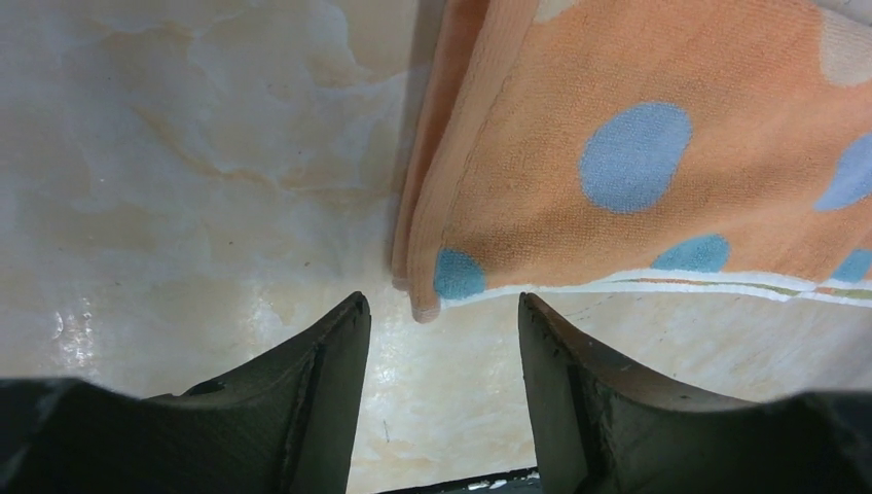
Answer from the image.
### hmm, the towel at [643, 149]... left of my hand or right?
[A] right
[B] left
A

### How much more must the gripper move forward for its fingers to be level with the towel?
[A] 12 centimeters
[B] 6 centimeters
B

